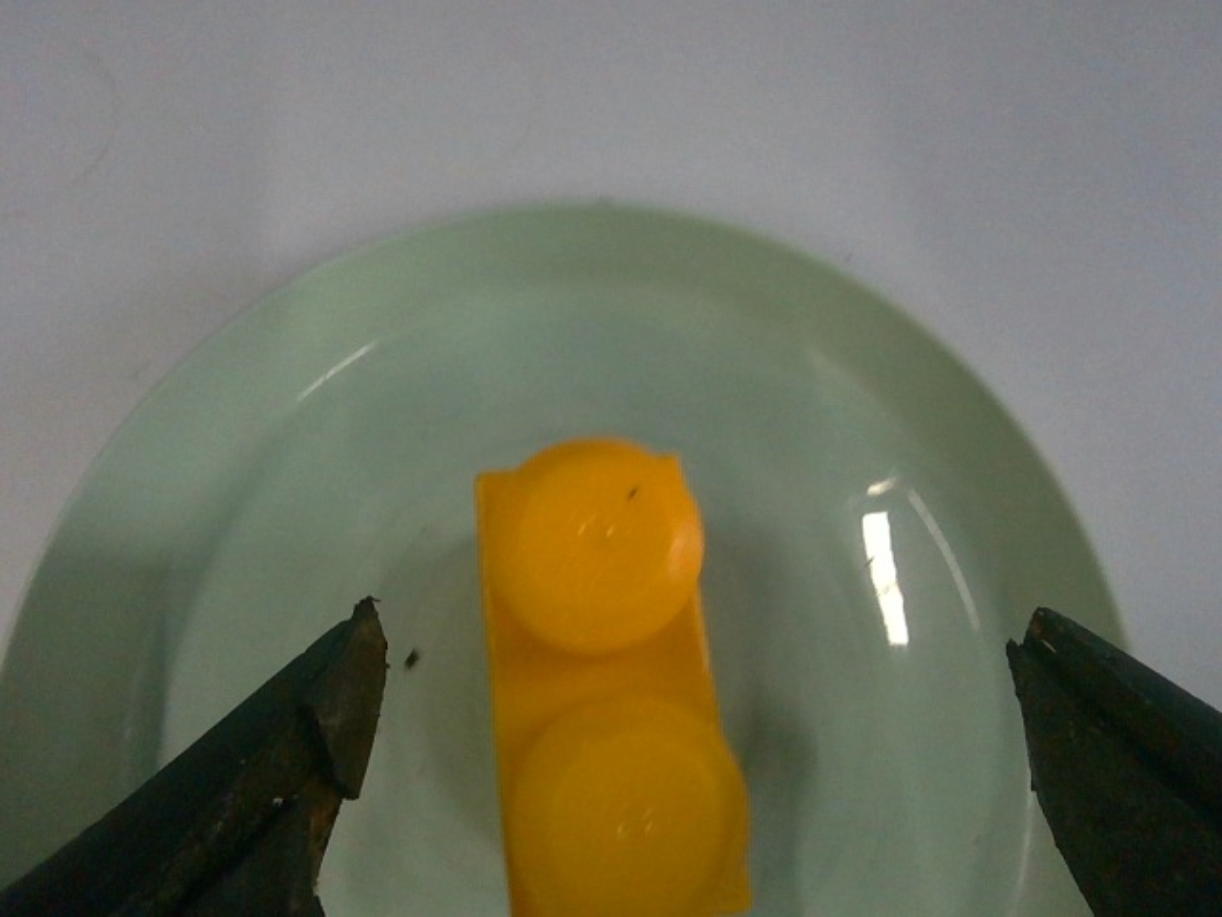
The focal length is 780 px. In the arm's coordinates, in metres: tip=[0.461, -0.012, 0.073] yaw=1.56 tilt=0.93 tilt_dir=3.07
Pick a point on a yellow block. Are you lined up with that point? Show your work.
Yellow block: pixel (606, 673)
Going straight down, the gripper lands at: (697, 655)
Error right in the image ≈ -0.012 m
Error up in the image ≈ -0.003 m
Image right, in the arm's axes = (cos(yaw), sin(yaw)) = (cos(1.56), sin(1.56)) = (0.011, 1.000)
Image up, in the arm's axes = (-sin(yaw), cos(yaw)) = (-1.000, 0.011)
Move = error right · image right + error up · image up = -0.012 · (0.011, 1.000) + (-0.003) · (-1.000, 0.011) = (0.003, -0.012) m
Target = tip + move = (0.461, -0.012) + (0.003, -0.012) = (0.464, -0.024) m
Distance to move = √(0.003² + (-0.012)²) = 0.012 m
Lined up (within 0.02 m)? 0.012 < 0.02, so yes
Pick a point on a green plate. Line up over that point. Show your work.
Green plate: pixel (285, 402)
Going straight down, the gripper lands at: (697, 655)
Error right in the image ≈ -0.069 m
Error up in the image ≈ 0.051 m
Image right, in the arm's axes = (cos(yaw), sin(yaw)) = (cos(1.56), sin(1.56)) = (0.011, 1.000)
Image up, in the arm's axes = (-sin(yaw), cos(yaw)) = (-1.000, 0.011)
Move = error right · image right + error up · image up = -0.069 · (0.011, 1.000) + 0.051 · (-1.000, 0.011) = (-0.052, -0.068) m
Target = tip + move = (0.461, -0.012) + (-0.052, -0.068) = (0.409, -0.080) m
Distance to move = √((-0.052)² + (-0.068)²) = 0.086 m
Lined up before moving (within 0.02 m)? 0.086 ≥ 0.02, so no
